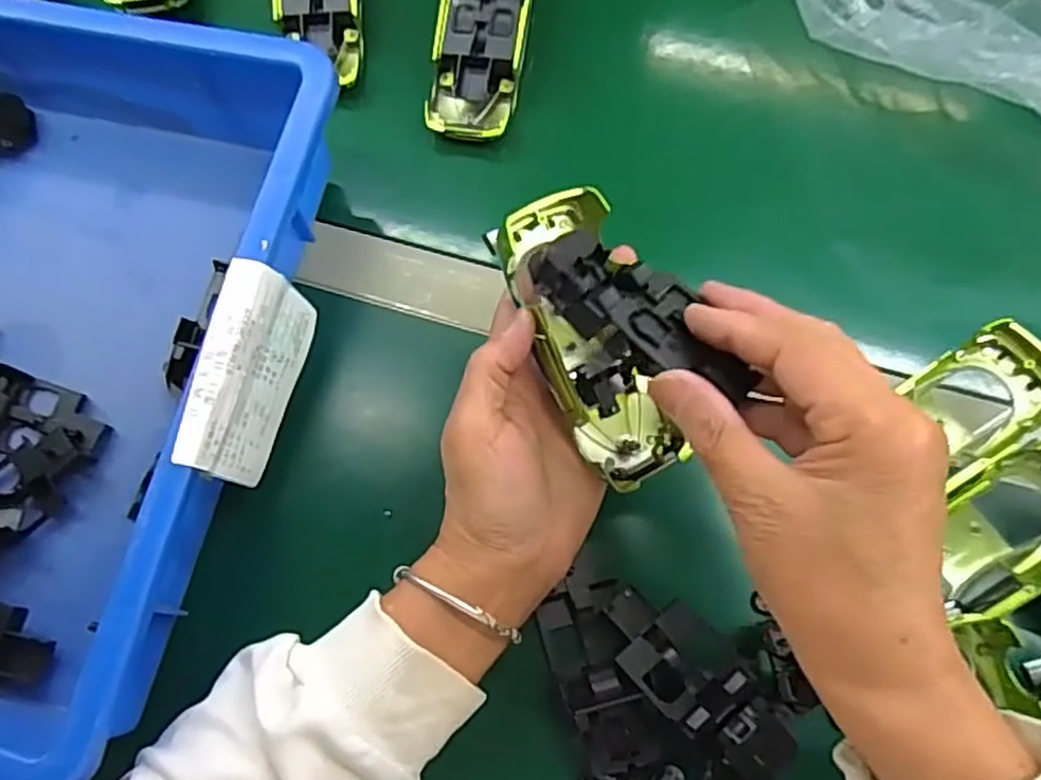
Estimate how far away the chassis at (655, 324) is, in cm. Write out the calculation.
Edge pixels: (527, 258), (756, 387)
Physical size ≈ 10.6 cm
Size in the image = √((756 - 527)² + (387 - 258)²) = 263 px
Focal length ≈ 720 px
Distance from the camera = focal length × physical size / size in the image = 720 × 10.6 / 263 = 29.0 cm
